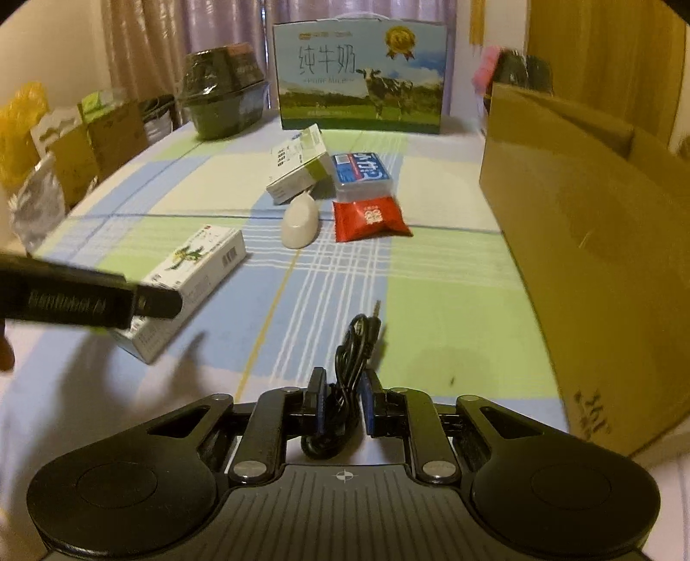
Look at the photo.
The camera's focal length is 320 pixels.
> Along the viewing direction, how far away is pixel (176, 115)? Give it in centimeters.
126.8 cm
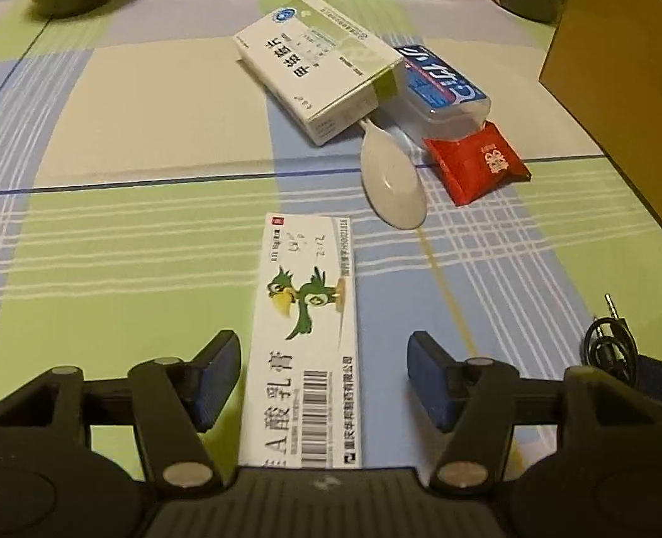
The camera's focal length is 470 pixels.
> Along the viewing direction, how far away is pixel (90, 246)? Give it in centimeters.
21.0 cm
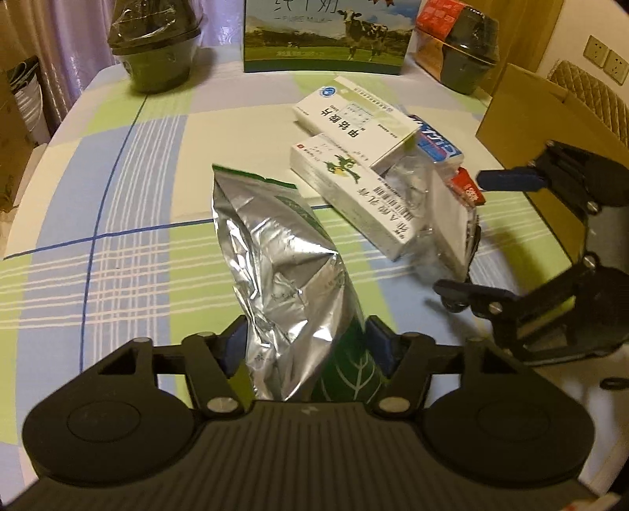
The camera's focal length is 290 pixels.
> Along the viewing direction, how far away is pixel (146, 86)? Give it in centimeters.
31.0 cm
